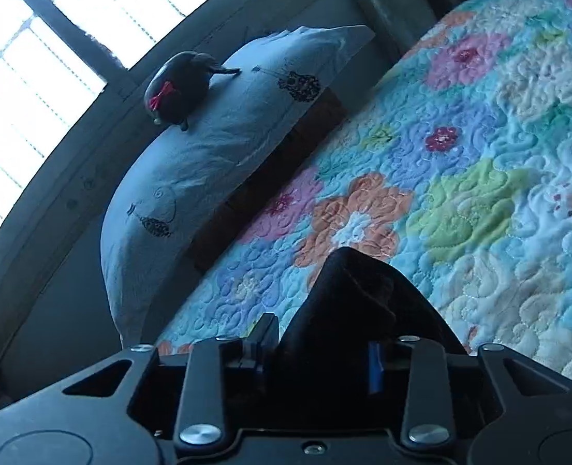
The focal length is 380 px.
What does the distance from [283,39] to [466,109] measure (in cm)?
40.4

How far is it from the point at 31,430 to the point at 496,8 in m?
0.779

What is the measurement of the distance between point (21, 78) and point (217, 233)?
706 mm

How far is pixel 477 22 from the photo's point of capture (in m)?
0.551

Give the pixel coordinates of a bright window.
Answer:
(59,11)

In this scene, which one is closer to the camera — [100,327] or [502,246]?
[502,246]

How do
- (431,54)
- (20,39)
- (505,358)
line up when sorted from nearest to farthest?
(505,358)
(431,54)
(20,39)

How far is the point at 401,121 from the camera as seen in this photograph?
0.525m

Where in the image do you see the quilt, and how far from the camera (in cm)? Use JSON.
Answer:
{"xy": [551, 166], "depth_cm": 29.1}

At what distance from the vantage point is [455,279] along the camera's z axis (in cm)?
30.2

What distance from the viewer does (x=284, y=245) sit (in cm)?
51.9

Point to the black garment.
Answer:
(354,296)

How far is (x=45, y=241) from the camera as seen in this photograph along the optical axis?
0.832 metres

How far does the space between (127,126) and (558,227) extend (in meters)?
0.885

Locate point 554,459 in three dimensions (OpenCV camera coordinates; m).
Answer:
(0.041, 0.036, 0.042)

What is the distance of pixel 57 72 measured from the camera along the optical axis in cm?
80.1

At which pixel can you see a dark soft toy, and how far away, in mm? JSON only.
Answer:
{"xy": [184, 88], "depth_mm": 667}

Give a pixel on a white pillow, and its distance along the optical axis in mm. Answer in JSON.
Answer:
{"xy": [225, 145], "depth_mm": 618}

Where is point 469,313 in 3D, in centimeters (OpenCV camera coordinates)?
(14.2, 6.3, 27.2)

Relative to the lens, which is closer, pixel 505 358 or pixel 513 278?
pixel 505 358

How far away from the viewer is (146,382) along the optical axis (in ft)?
0.245

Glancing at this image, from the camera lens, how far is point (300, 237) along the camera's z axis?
1.667 feet
